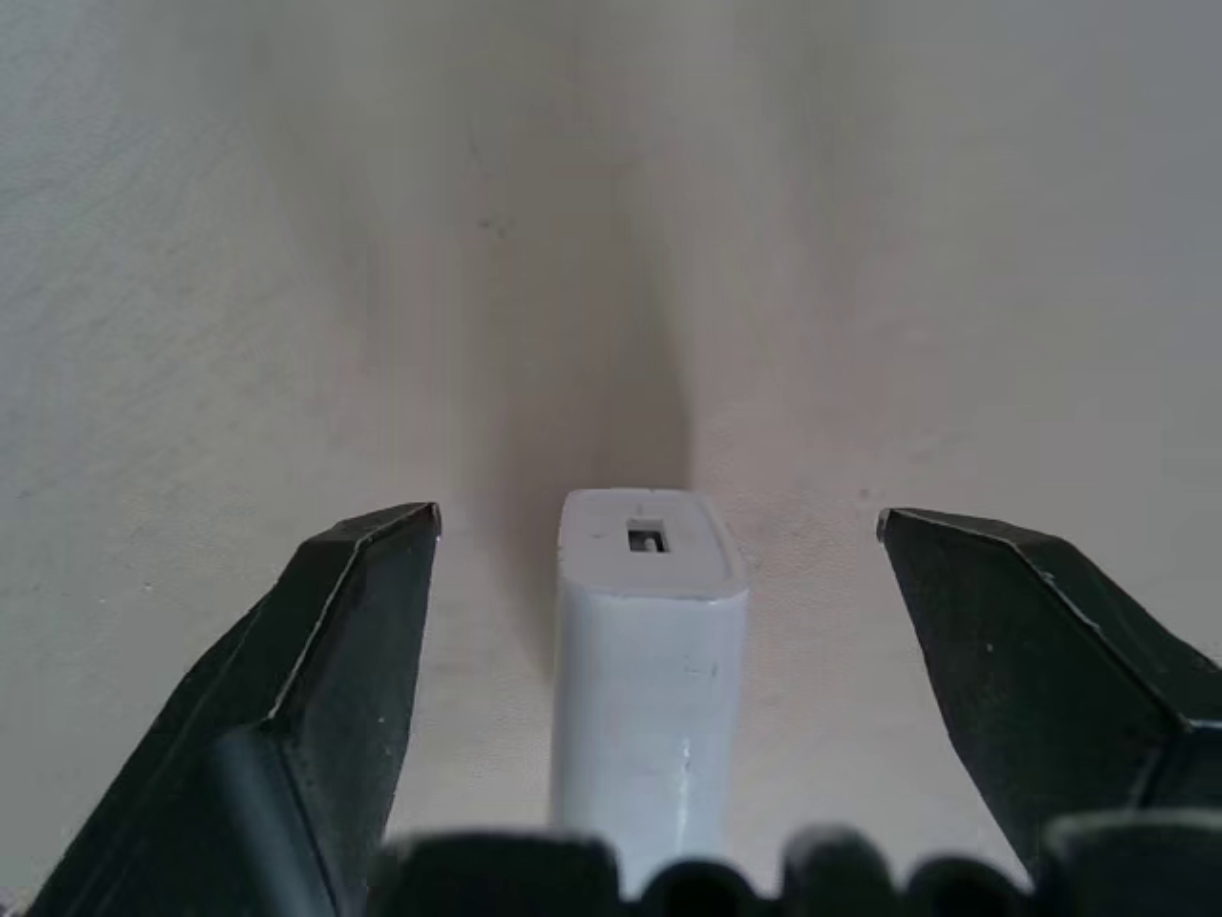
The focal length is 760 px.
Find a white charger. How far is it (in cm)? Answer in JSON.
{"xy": [652, 629], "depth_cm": 9.0}
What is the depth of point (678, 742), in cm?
9.6
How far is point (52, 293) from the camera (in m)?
0.114
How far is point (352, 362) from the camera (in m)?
0.119
